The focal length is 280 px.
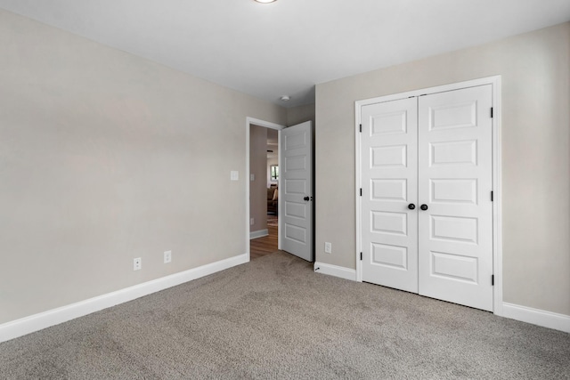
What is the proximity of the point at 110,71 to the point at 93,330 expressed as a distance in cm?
221

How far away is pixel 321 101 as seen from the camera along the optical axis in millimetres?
3500

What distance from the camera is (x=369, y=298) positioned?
2760mm

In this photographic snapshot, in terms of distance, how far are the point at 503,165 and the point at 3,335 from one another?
4.09 meters

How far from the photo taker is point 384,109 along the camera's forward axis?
3037 mm

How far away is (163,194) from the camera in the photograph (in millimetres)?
2998

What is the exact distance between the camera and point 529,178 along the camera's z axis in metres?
2.31

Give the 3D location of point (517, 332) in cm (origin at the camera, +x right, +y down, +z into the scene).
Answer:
(178, 109, 215)

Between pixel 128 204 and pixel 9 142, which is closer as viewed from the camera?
pixel 9 142

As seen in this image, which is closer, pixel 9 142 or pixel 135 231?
pixel 9 142

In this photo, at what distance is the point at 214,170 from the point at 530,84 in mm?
3216

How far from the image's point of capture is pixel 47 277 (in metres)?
2.21

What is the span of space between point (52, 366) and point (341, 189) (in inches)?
114

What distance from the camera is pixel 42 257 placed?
7.16 feet

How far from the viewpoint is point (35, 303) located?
2154 millimetres

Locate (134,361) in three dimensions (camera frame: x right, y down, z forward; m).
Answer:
(-0.95, 1.09, 1.78)

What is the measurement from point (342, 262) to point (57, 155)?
298 cm

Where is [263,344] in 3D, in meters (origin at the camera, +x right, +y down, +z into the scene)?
(-0.15, 1.08, 1.96)

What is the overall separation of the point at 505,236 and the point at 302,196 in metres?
2.43

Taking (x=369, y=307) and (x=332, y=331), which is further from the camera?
(x=369, y=307)

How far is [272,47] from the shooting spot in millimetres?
2576
